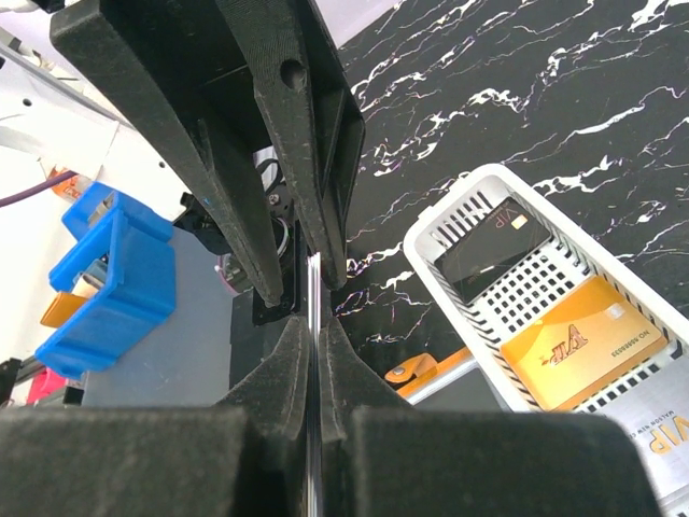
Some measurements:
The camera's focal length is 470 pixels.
**Tell me if point [263, 72] is nearer to the camera than 10 centimetres.
A) No
B) Yes**
A) No

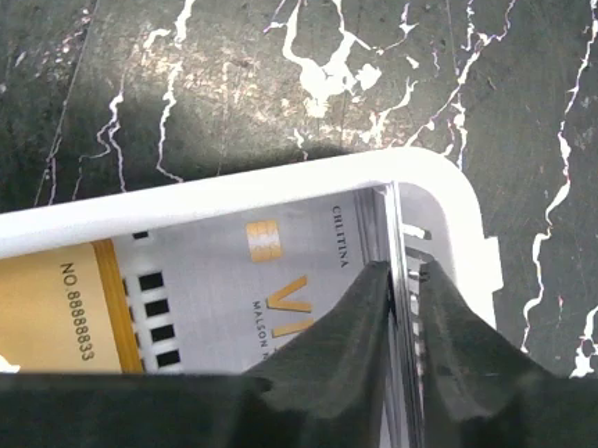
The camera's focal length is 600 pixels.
**Tell me if point [203, 4] is nearer to the camera than 8.2 centimetres.
A) Yes
B) No**
B) No

